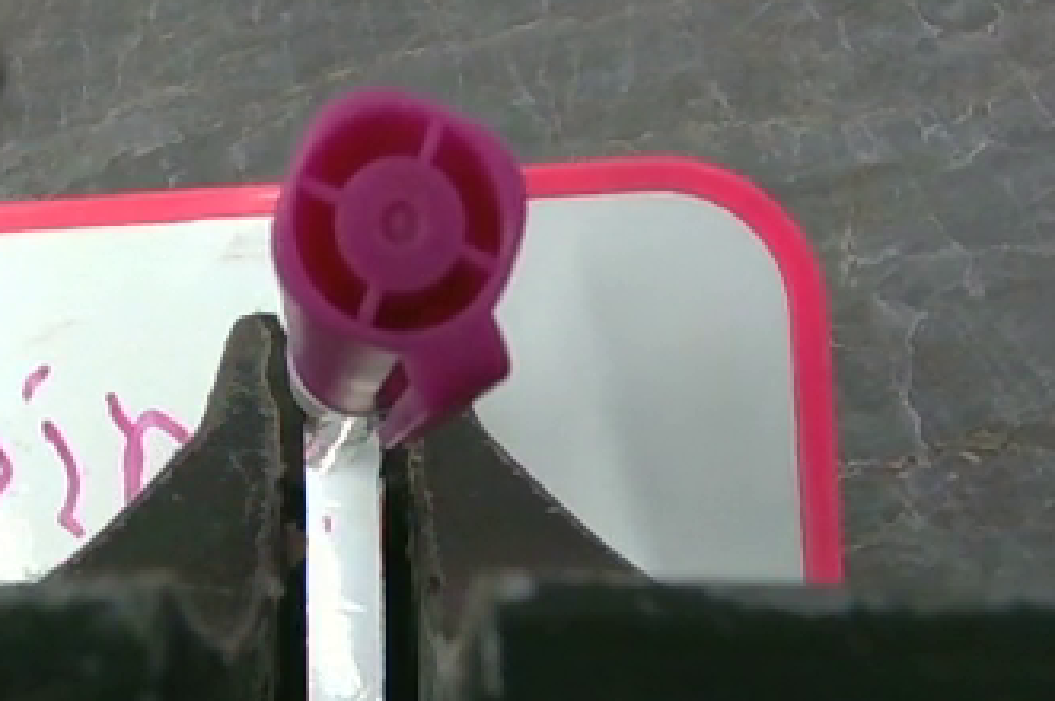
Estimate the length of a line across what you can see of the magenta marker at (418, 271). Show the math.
Actual span: about 1.2 cm
Endpoints: (276, 256), (504, 280)
Span in pixels = sqrt((504 - 276)^2 + (280 - 256)^2) = 229 px
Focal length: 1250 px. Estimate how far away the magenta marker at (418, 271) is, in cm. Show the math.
Distance = focal length * actual span / span in pixels = 1250 * 1.2 / 229 = 6.6 cm
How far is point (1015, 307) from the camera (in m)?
0.341
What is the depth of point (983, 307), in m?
0.344
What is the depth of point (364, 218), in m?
0.060
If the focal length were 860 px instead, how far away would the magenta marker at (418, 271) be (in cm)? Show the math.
Distance = focal length * actual span / span in pixels = 860 * 1.2 / 229 = 4.5 cm
